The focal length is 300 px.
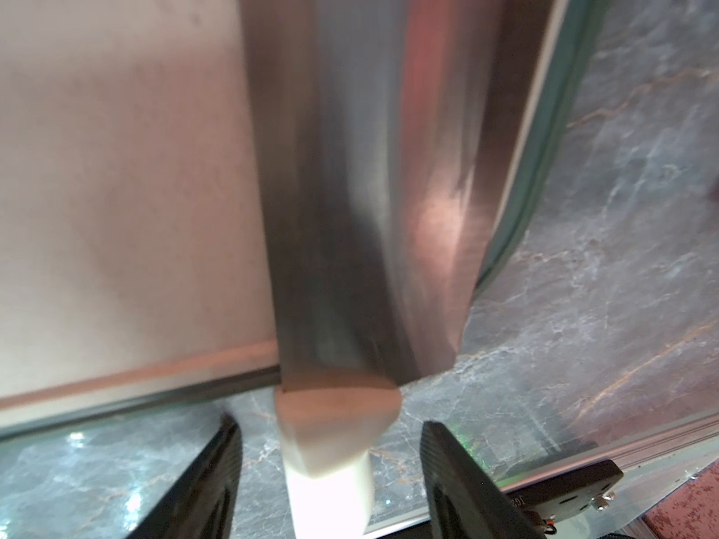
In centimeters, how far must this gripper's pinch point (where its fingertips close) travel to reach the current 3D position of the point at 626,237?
10.9

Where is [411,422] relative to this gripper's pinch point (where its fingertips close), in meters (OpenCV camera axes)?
(0.029, 0.008, 0.029)

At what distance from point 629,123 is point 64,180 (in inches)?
4.47

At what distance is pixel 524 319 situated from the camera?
10.9 cm

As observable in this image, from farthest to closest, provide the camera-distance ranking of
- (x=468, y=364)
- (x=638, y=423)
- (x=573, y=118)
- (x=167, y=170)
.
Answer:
1. (x=638, y=423)
2. (x=468, y=364)
3. (x=573, y=118)
4. (x=167, y=170)

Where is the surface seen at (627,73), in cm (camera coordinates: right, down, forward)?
(5.7, -3.9, 6.9)

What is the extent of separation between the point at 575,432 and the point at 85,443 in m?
0.238

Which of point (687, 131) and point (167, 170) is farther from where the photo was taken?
point (687, 131)

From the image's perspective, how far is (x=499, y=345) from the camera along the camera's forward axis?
0.372 feet

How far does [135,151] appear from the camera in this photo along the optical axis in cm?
4.0

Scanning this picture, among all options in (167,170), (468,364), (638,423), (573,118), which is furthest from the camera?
(638,423)

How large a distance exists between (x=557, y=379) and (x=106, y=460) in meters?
0.173

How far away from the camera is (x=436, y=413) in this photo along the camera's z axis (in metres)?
0.127

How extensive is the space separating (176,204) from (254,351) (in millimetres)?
35

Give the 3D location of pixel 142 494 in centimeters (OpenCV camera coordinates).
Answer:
(-7.4, 7.1, 9.6)

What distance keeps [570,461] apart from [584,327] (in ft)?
0.498

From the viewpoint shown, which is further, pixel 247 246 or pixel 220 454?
pixel 220 454

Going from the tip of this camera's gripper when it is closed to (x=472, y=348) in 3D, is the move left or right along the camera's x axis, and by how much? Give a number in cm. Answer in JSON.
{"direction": "right", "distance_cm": 4.8}

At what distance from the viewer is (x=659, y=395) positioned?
0.199m

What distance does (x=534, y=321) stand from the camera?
0.368 feet

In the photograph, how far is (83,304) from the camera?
0.159 ft

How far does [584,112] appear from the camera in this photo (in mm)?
71

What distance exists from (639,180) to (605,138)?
0.074 ft

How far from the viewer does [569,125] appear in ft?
0.234

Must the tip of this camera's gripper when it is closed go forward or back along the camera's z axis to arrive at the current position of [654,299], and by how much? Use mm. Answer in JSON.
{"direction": "forward", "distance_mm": 35}

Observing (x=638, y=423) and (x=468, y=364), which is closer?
(x=468, y=364)

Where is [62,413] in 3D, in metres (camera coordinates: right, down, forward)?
(-0.062, 0.028, 0.058)
